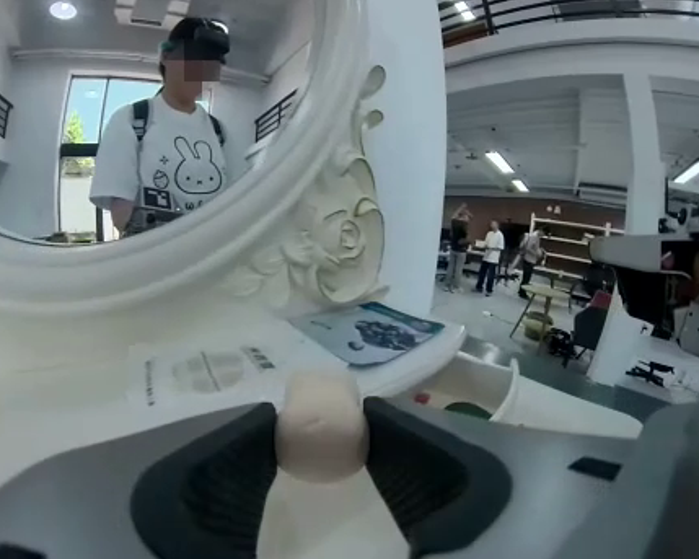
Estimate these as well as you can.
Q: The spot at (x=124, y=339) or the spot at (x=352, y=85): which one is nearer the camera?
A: the spot at (x=124, y=339)
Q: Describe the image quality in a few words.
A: Slightly blurry, with wide-angle distortion.
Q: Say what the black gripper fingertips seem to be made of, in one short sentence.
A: They seem to be made of ribbed black rubber or soft plastic.
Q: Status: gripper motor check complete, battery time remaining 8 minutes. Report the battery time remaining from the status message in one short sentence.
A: The battery has 8 minutes remaining.
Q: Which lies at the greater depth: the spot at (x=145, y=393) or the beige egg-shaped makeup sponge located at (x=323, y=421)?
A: the spot at (x=145, y=393)
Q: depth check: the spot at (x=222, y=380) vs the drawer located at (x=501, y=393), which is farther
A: the drawer located at (x=501, y=393)
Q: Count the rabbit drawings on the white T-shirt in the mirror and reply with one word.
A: One
